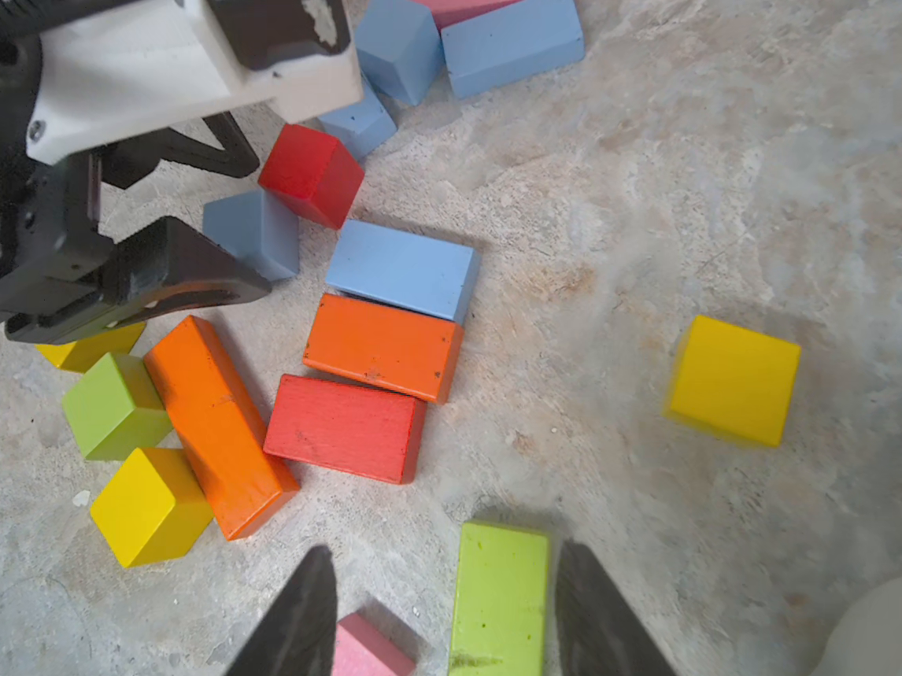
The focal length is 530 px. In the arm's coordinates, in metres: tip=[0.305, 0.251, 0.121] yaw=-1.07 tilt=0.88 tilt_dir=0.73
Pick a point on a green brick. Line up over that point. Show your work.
Green brick: at (498, 616)
Where the gripper would land: (523, 537)
Offset right in the picture ≈ -0.009 m
Offset up in the picture ≈ -0.022 m
Picture right, in the arm's axes = (cos(yaw), sin(yaw)) = (cos(-1.07), sin(-1.07)) = (0.480, -0.877)
Picture up, in the arm's axes = (-sin(yaw), cos(yaw)) = (0.877, 0.480)
Move = offset right × picture right + offset up × picture up = -0.009 × (0.480, -0.877) + (-0.022) × (0.877, 0.480) = (-0.024, -0.003) m
Goal = tip + move = (0.305, 0.251) + (-0.024, -0.003) = (0.281, 0.248) m
Length of the move = √((-0.024)² + (-0.003)²) = 0.024 m
Lined up already (within 0.02 m)? 0.024 ≥ 0.02, so no
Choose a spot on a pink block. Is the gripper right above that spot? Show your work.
Pink block: at (367, 661)
Where the gripper would land: (523, 537)
Offset right in the picture ≈ -0.055 m
Offset up in the picture ≈ -0.037 m
Picture right, in the arm's axes = (cos(yaw), sin(yaw)) = (cos(-1.07), sin(-1.07)) = (0.480, -0.877)
Picture up, in the arm's axes = (-sin(yaw), cos(yaw)) = (0.877, 0.480)
Move = offset right × picture right + offset up × picture up = -0.055 × (0.480, -0.877) + (-0.037) × (0.877, 0.480) = (-0.059, 0.030) m
Goal = tip + move = (0.305, 0.251) + (-0.059, 0.030) = (0.246, 0.281) m
Length of the move = √((-0.059)² + 0.030²) = 0.066 m
Lined up (within 0.02 m)? 0.066 ≥ 0.02, so no
